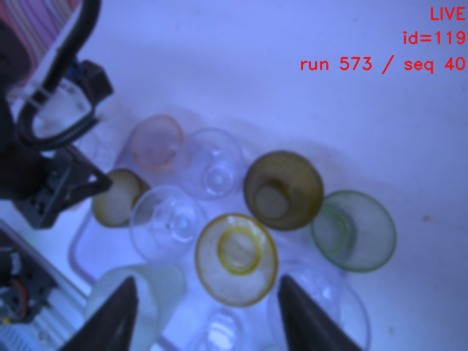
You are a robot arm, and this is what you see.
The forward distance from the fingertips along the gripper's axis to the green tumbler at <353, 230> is 5.0 inches.
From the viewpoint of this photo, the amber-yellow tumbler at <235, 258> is 11.0 inches away.
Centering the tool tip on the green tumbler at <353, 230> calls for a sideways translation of 7.5 inches to the right.
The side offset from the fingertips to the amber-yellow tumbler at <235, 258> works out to 1.8 inches to the right.
